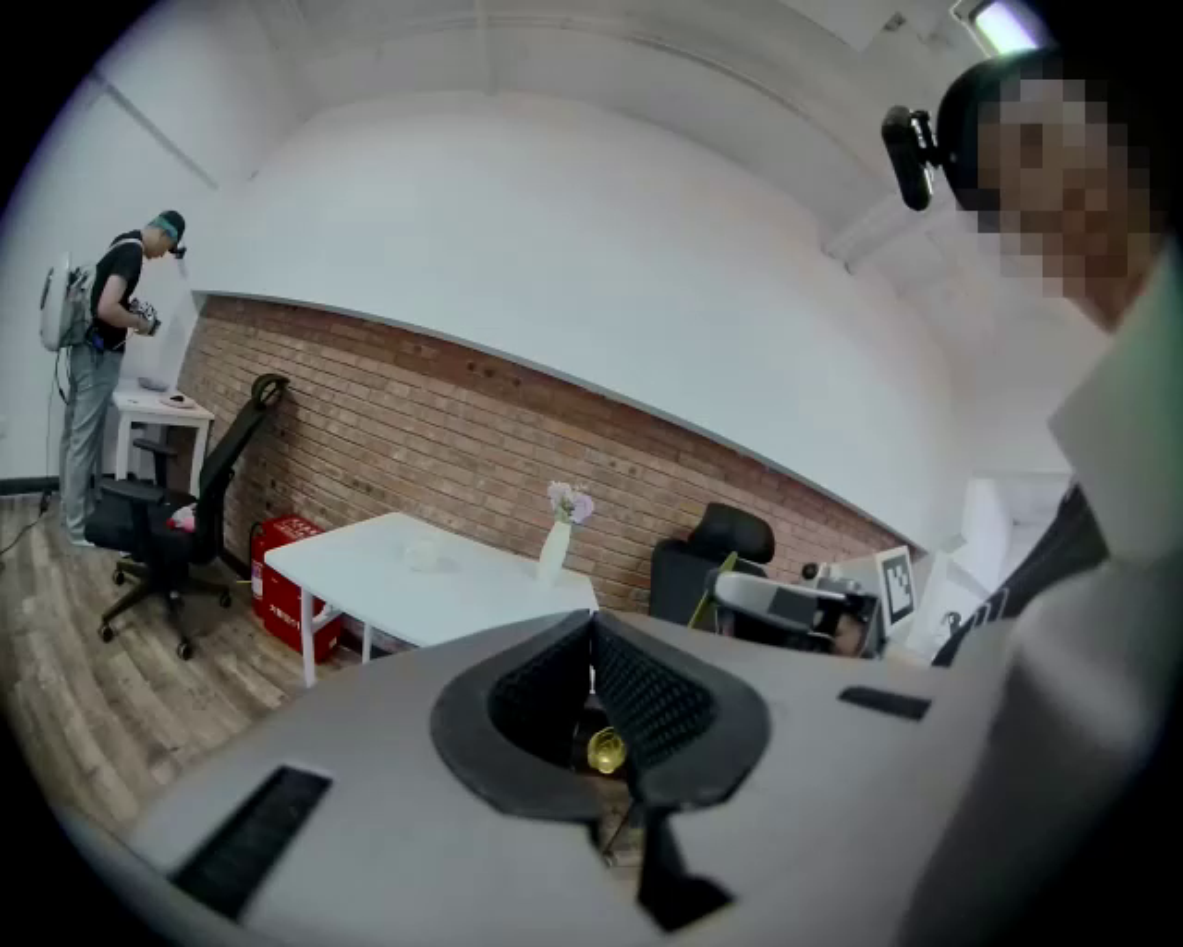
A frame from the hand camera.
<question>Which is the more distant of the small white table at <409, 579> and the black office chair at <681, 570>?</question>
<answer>The black office chair.</answer>
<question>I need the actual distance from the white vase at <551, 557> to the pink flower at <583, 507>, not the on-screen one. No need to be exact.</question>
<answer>20 centimetres.</answer>
